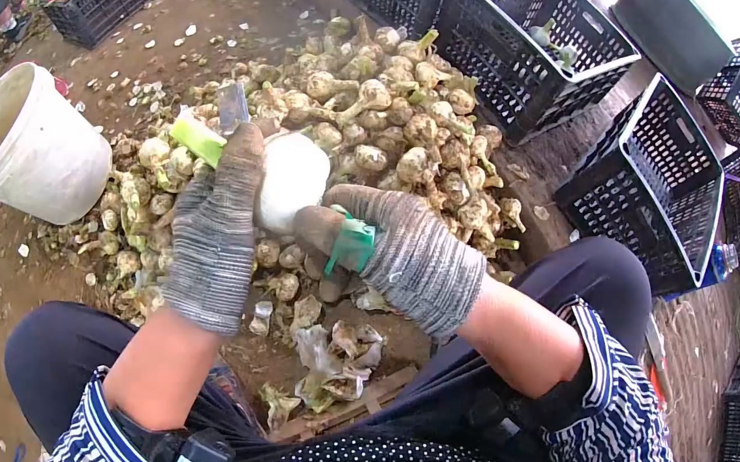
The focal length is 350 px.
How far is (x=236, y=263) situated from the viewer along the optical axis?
7.58 inches

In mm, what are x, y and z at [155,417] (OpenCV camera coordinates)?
(-128, 114, 161)

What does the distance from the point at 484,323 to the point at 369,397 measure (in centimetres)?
44.8

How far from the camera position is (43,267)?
1.836 ft

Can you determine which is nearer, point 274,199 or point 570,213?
point 274,199

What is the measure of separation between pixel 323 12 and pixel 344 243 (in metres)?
0.924

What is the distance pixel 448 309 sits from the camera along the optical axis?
0.628ft

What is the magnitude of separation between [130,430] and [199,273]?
0.113m

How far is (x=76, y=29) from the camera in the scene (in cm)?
71.9

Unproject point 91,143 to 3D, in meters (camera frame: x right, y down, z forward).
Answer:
(-0.595, -0.216, 0.575)

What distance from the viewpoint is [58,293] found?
0.548 m

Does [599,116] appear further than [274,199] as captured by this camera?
Yes

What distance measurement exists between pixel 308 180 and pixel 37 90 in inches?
24.10

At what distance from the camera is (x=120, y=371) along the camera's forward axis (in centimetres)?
16.3

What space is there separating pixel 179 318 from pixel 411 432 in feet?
0.751

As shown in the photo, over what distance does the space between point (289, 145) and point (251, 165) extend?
0.109ft

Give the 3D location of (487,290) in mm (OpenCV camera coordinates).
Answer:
(73, 35, 205)

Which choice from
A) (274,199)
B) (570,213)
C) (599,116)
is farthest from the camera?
(599,116)

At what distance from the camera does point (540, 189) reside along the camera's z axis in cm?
66.3

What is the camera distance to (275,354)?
0.610 meters

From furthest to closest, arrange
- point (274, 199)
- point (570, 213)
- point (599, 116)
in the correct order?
point (599, 116)
point (570, 213)
point (274, 199)

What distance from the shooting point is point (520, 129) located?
24.62 inches
